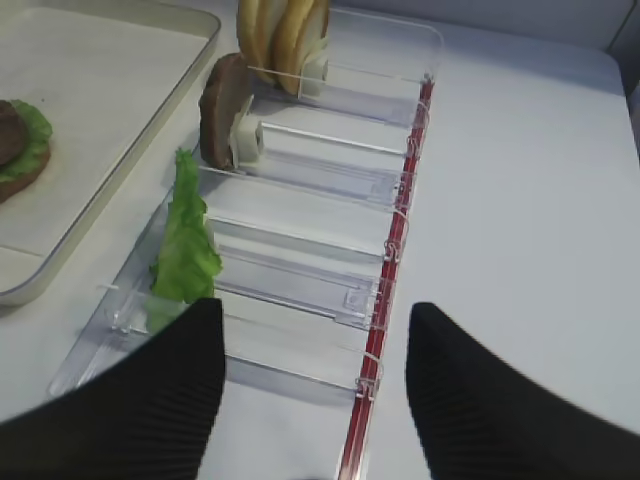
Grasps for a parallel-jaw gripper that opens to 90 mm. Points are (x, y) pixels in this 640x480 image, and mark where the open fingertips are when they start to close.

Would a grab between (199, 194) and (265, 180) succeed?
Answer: No

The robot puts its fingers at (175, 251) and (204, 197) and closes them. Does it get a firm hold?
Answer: No

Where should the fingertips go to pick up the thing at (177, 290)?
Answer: [[153, 231], [226, 214]]

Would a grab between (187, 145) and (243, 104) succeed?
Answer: No

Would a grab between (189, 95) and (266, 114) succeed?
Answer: Yes

